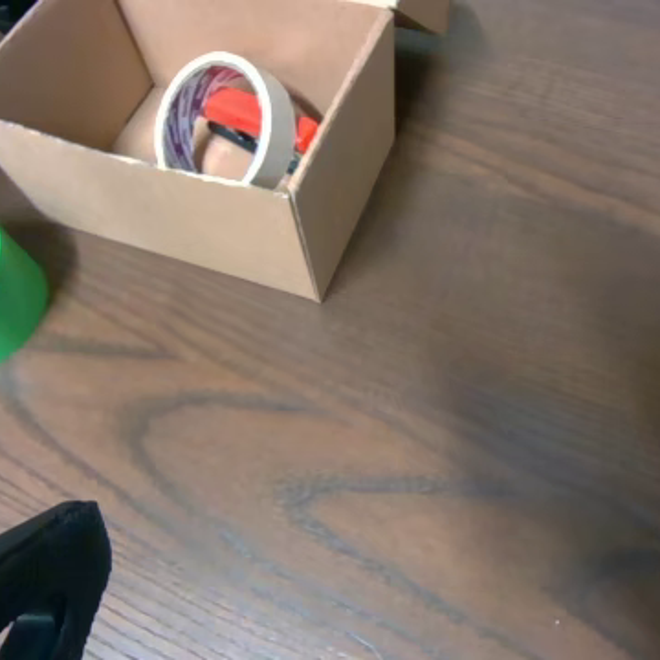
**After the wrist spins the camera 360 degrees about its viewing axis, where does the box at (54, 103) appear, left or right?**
left

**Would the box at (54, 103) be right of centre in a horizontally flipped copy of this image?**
yes

